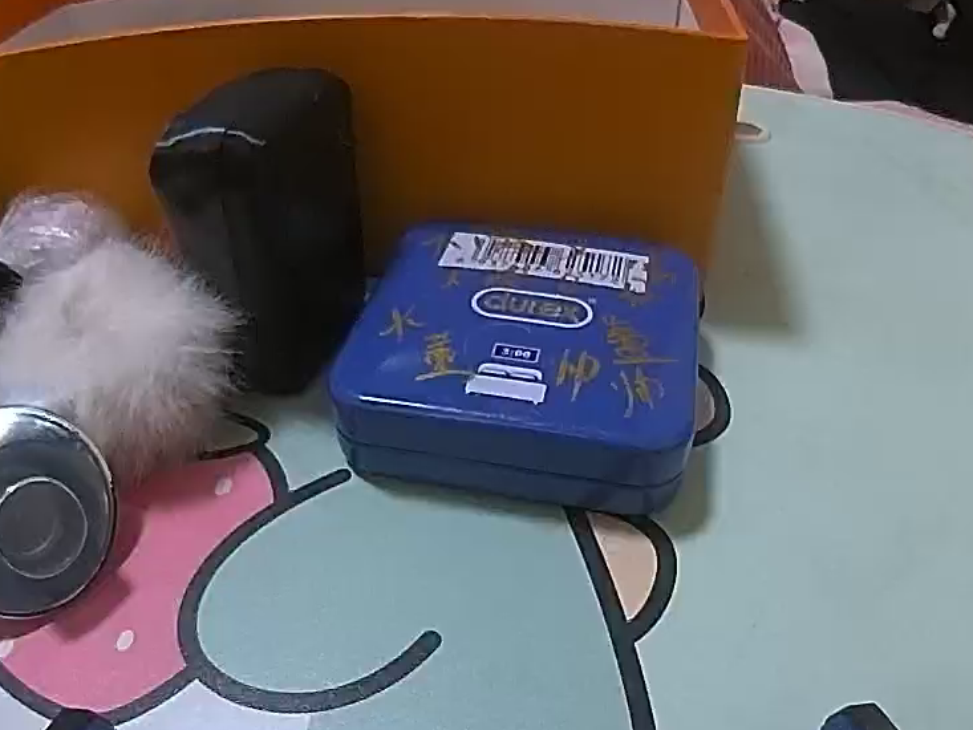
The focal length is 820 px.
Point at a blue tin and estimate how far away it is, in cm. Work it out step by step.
Location: (531, 364)
Opposite edges: (345, 338), (705, 388)
Span in pixels = √((705 - 345)² + (388 - 338)²) = 363 px
Physical span ≈ 6.5 cm
Depth = focal length · physical span / span in pixels = 820 · 6.5 / 363 = 14.7 cm
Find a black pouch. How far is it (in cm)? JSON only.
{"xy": [266, 218], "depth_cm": 13.6}
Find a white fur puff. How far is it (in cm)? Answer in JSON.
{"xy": [113, 351], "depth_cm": 13.9}
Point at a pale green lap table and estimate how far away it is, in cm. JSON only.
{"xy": [936, 576], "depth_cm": 13.6}
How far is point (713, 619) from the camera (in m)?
0.13
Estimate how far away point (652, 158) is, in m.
0.16
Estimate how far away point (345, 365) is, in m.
0.14
